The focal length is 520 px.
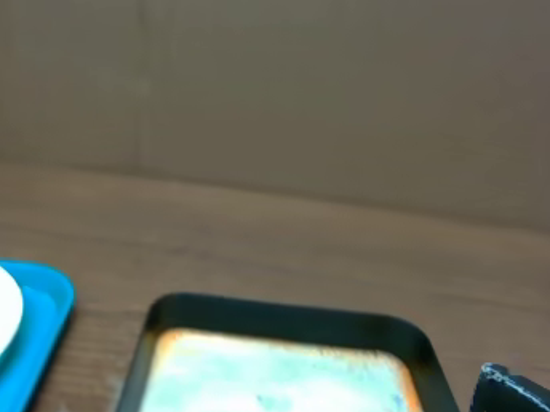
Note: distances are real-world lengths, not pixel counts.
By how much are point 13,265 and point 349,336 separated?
267 millimetres

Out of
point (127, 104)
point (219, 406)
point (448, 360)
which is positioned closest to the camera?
point (219, 406)

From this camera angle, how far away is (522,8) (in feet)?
1.780

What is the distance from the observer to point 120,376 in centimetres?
33.8

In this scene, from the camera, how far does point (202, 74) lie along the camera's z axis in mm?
581

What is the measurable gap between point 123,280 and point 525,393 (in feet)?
1.292

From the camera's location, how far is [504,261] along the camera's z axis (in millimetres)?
568

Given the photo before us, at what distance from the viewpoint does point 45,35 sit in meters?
0.566

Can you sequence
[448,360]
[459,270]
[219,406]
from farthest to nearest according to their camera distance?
[459,270]
[448,360]
[219,406]

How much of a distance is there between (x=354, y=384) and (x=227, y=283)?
0.500 feet

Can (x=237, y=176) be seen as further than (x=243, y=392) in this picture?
Yes

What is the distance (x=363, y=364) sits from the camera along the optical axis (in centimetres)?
36.4

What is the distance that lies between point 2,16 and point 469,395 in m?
0.593

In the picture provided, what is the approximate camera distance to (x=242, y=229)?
55.1 cm

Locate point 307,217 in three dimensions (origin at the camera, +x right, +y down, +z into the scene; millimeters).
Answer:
(35, 14, 597)

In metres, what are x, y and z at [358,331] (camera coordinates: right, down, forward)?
(0.058, 0.088, 0.373)

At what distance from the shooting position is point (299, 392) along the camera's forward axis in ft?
1.088

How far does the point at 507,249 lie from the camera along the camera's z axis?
1.946 ft

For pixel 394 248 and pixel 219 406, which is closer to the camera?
pixel 219 406

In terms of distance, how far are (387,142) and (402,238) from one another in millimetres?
112

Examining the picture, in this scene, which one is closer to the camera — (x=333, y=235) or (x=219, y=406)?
(x=219, y=406)

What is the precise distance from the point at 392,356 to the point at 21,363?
252 millimetres

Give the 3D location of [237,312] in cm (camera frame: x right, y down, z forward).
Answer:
(-2.7, 7.5, 36.6)
